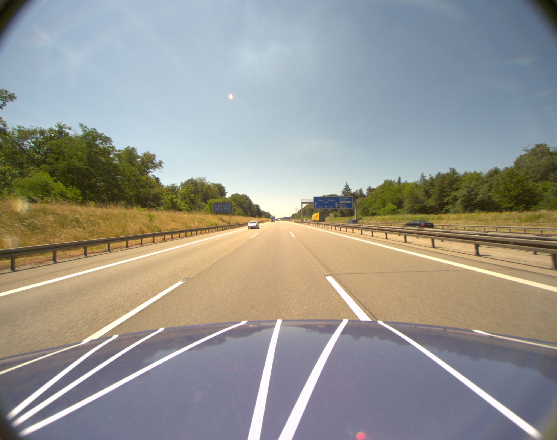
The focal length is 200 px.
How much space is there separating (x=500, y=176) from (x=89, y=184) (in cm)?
6879

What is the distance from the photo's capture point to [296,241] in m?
13.9

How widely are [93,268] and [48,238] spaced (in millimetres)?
5722

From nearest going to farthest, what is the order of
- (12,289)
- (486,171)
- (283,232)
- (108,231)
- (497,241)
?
(497,241)
(12,289)
(108,231)
(283,232)
(486,171)

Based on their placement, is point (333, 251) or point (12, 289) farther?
point (333, 251)

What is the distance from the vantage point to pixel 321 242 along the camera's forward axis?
41.3 ft

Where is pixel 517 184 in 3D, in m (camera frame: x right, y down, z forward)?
(41.74, -6.71, 34.36)

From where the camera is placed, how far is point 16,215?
10.8 meters

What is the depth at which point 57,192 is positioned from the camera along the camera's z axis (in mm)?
19900

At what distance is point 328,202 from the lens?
235ft

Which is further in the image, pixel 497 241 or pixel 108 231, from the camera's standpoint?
pixel 108 231

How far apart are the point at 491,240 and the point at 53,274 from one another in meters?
11.5

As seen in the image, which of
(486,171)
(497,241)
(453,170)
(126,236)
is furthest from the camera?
(453,170)

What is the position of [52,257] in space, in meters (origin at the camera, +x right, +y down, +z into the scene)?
(-10.88, 1.70, 9.37)

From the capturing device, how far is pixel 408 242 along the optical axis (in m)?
11.7

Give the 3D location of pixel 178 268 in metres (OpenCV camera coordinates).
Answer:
(-3.69, 1.69, 7.13)

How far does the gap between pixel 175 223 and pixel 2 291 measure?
20.3 metres

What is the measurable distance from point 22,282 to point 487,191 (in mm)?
55465

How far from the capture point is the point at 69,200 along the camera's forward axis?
2210 centimetres

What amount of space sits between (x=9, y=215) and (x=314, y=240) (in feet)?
56.9

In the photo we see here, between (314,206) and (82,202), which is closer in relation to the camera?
(82,202)

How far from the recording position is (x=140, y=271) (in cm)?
692

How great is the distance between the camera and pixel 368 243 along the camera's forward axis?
11.7 m
